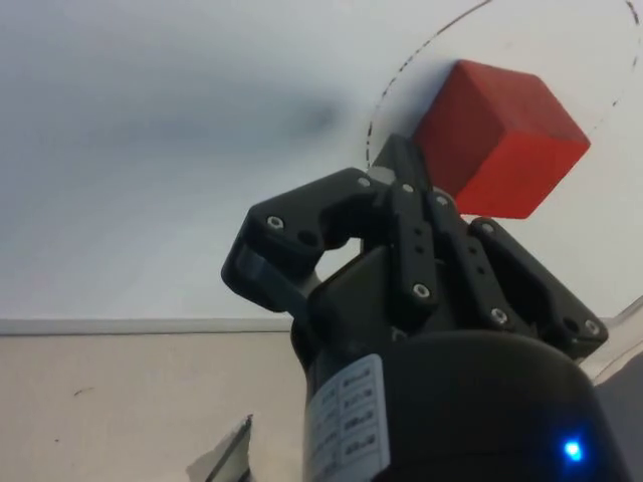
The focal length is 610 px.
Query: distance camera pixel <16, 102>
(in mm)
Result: Close to 247 millimeters.
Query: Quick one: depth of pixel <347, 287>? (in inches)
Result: About 5.7 inches.
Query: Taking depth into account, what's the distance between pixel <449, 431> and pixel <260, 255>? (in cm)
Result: I'd say 7.0 centimeters.
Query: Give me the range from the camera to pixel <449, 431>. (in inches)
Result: It's roughly 4.0 inches from the lens.
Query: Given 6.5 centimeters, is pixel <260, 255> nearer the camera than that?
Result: nope
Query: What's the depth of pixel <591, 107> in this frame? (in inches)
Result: I'd say 12.2 inches.
